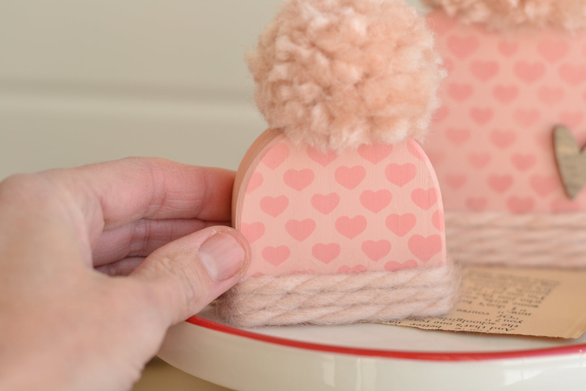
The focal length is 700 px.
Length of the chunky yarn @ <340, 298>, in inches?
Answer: 2.8 inches.
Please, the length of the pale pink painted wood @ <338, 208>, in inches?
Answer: 2.4 inches.
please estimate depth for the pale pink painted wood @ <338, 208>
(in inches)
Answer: 8.1 inches.
